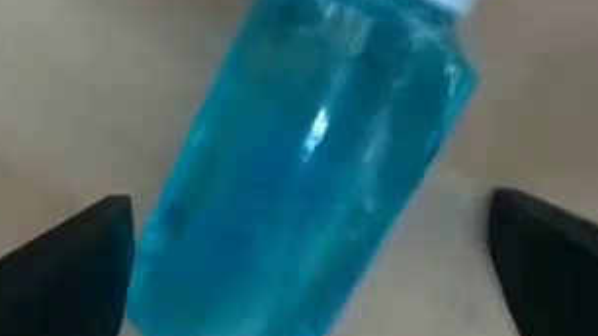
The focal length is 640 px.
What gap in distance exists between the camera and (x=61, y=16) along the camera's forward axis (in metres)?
0.115

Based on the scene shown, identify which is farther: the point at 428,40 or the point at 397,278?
the point at 397,278

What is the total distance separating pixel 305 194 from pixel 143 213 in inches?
1.61

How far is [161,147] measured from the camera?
121 mm

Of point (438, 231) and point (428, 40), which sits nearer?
point (428, 40)

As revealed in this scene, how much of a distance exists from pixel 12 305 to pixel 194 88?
0.193 feet

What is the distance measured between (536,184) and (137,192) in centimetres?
7.4

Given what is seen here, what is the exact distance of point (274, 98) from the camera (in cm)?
9.7

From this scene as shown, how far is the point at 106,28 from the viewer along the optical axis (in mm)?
115

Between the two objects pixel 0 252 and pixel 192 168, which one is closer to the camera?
pixel 192 168

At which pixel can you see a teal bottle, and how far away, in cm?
(315, 163), 9.8 cm

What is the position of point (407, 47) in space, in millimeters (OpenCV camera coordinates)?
(16, -18, 95)

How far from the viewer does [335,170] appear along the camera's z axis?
0.099 metres

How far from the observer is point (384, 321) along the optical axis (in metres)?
0.128

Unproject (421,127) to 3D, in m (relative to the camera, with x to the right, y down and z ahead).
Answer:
(0.019, -0.006, 0.100)

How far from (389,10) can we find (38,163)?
76 millimetres

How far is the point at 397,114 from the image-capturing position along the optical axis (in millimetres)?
98

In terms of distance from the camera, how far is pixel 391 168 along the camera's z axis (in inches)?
3.98
